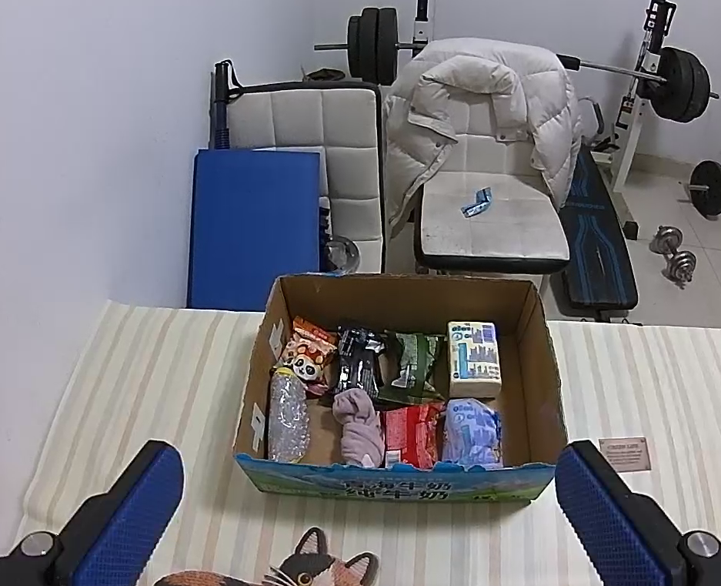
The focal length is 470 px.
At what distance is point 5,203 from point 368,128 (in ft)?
2.680

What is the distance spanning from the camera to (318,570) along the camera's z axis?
0.460 metres

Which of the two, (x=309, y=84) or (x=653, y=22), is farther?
(x=653, y=22)

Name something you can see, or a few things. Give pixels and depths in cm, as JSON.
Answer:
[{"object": "red packet", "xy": [411, 436], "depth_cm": 52.2}, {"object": "tissue pack", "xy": [473, 359], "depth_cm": 57.5}, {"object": "blue soft pack", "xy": [471, 431], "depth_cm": 51.1}, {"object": "small brown label card", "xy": [625, 450], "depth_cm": 52.9}, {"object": "mauve cloth", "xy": [358, 427], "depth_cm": 52.8}, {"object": "crumpled plastic bottle", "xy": [285, 413], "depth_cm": 53.8}]

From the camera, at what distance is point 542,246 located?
4.048 ft

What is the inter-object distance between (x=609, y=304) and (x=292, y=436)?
1.385 m

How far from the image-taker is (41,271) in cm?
56.1

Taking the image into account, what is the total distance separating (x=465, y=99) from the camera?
4.307 feet

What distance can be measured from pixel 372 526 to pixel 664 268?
6.073 feet

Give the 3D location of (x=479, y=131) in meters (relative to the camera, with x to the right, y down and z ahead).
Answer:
(0.370, -0.506, 1.380)

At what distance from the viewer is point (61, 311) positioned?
61.1cm

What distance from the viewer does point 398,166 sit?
1.456 m

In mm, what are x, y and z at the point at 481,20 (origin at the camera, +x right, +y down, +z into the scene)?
(540, -1235, 1828)

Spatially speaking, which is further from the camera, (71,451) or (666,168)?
(666,168)

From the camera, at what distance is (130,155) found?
0.760 meters

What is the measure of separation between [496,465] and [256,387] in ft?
0.947

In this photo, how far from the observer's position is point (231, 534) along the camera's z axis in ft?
1.605

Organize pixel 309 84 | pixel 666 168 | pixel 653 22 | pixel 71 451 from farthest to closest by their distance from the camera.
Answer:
pixel 666 168
pixel 653 22
pixel 309 84
pixel 71 451
